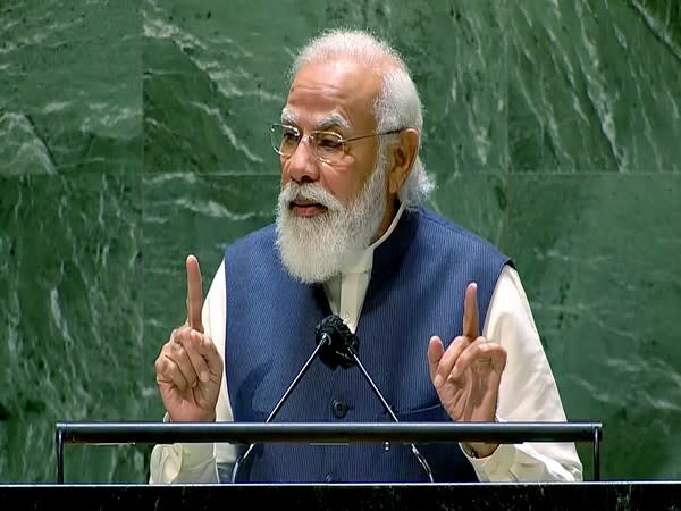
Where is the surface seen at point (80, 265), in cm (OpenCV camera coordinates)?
(-82, 3, 1003)

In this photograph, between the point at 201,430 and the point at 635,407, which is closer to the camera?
the point at 201,430

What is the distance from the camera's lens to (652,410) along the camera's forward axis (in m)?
10.00

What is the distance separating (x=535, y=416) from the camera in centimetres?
725

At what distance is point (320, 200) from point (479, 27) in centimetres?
243

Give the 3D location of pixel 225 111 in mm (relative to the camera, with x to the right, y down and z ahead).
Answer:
(-360, -449, 9906)

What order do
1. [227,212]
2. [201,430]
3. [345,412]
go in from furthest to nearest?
[227,212] > [345,412] > [201,430]

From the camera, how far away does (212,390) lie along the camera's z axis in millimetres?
6867

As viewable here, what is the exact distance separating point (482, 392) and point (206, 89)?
3553 mm

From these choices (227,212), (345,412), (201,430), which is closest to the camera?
(201,430)

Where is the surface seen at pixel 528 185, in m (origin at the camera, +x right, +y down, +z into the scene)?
(0.59, -0.22, 9.94)

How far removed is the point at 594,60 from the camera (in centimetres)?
987

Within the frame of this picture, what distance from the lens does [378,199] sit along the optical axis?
7.77m

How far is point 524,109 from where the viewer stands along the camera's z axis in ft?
32.4

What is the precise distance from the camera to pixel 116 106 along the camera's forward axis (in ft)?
32.6

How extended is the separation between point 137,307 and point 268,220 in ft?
1.64

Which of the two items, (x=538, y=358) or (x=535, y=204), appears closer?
(x=538, y=358)

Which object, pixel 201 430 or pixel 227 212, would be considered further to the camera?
pixel 227 212

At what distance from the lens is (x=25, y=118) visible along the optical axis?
9937mm

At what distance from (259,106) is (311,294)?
2.18 m

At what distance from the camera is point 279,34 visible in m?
9.88

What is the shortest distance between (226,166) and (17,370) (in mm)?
946

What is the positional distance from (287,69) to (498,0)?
2.26 ft
